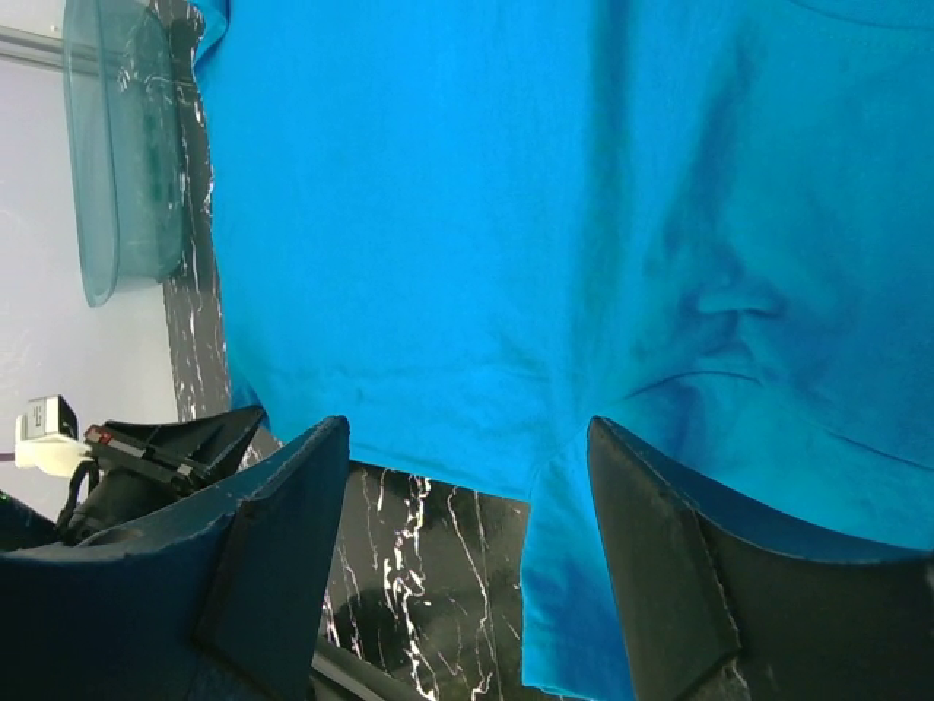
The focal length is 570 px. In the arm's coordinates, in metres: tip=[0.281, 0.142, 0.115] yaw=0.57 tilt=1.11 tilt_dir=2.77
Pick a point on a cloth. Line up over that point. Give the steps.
Cloth: pixel (507, 222)
Spot straight below the gripper: (658, 400)
Gap right in the picture ≈ -0.082 m
Gap up in the picture ≈ 0.075 m
Picture right, in the arm's axes = (cos(yaw), sin(yaw)) = (cos(0.57), sin(0.57)) = (0.842, 0.540)
Picture up, in the arm's axes = (-sin(yaw), cos(yaw)) = (-0.540, 0.842)
Move = gap right × picture right + gap up × picture up = -0.082 × (0.842, 0.540) + 0.075 × (-0.540, 0.842) = (-0.110, 0.019) m
New position = tip + move = (0.281, 0.142) + (-0.110, 0.019) = (0.171, 0.161) m
Length of the move = √((-0.110)² + 0.019²) = 0.112 m
Lined up to begin with (within 0.02 m)? 0.112 ≥ 0.02, so no
